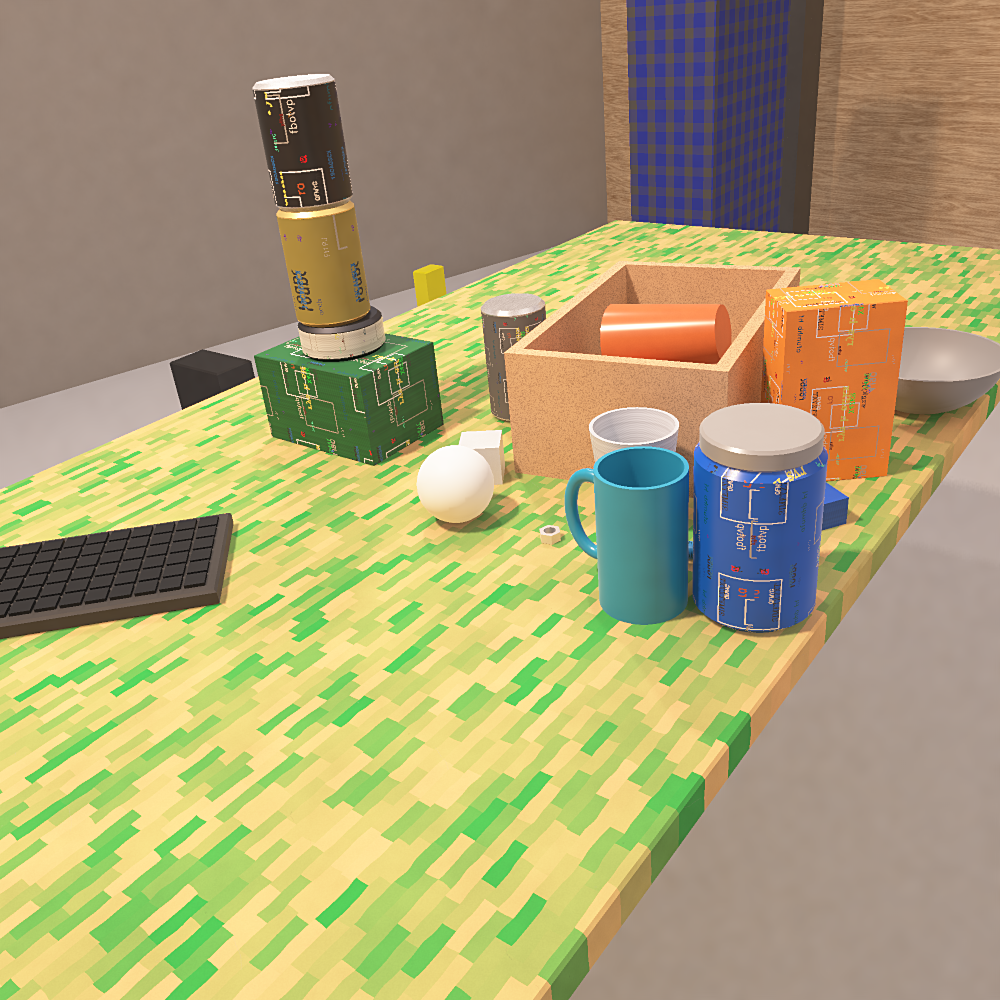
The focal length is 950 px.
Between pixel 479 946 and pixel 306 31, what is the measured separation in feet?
13.040

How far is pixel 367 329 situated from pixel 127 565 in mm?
322

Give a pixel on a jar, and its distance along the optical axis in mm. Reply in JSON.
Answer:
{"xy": [758, 515], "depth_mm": 607}

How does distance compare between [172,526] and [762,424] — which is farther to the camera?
[172,526]

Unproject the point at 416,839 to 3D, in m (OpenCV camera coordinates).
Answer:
(-0.046, 0.187, 0.525)

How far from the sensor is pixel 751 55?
2115mm

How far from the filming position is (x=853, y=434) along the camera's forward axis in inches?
32.02

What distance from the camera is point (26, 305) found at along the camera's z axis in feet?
11.409

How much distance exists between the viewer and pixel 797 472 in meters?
0.598

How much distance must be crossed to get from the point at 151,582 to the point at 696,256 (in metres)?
1.053

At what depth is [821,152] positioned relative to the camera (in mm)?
3938

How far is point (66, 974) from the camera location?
0.470m

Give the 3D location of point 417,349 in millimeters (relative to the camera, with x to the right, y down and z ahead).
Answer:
(-83, -151, 955)

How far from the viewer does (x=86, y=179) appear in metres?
3.460

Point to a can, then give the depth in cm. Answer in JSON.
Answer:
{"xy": [303, 142], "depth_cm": 84.8}

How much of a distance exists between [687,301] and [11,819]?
80.6cm

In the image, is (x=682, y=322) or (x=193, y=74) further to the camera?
(x=193, y=74)

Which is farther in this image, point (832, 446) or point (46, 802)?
point (832, 446)

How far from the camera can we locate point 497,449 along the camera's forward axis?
86.7cm
